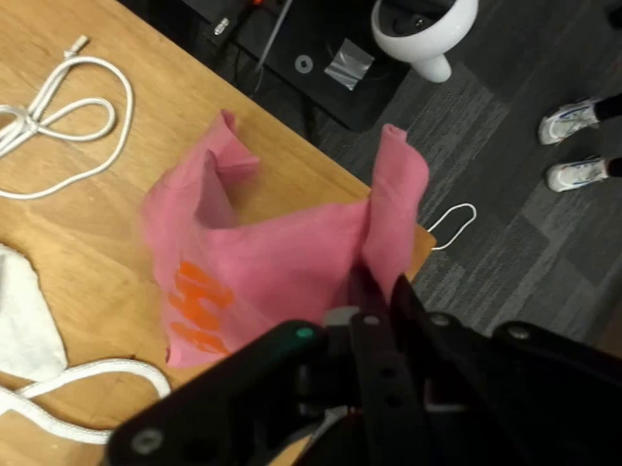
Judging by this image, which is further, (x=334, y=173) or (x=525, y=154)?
(x=525, y=154)

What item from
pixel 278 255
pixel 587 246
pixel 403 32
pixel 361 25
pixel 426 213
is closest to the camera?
pixel 278 255

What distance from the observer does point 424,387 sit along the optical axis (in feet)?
0.407

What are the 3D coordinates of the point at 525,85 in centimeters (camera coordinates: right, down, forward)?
(67.5, -46.6, 153.7)

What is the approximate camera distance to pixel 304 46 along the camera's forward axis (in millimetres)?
519

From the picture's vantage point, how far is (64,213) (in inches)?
18.48

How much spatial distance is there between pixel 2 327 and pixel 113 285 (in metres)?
0.108

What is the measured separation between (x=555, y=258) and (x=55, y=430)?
1623 mm

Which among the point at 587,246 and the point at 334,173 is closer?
the point at 334,173

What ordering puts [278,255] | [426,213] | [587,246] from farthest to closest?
[587,246] → [426,213] → [278,255]

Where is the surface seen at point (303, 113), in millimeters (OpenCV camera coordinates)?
(-22, -336, 1339)

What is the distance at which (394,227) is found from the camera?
16.2 centimetres

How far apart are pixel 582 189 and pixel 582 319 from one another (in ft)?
1.527

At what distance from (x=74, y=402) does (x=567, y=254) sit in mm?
1642

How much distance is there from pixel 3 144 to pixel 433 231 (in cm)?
128.4

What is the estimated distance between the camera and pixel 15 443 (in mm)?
484

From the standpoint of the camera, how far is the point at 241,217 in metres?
0.514

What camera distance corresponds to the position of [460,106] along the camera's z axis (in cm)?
149.4

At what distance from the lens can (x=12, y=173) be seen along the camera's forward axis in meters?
0.453

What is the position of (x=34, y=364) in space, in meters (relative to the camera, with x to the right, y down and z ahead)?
(-0.280, 0.133, 0.469)

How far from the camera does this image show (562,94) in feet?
5.171

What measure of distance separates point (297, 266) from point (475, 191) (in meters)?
1.479

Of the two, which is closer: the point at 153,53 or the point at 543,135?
the point at 153,53
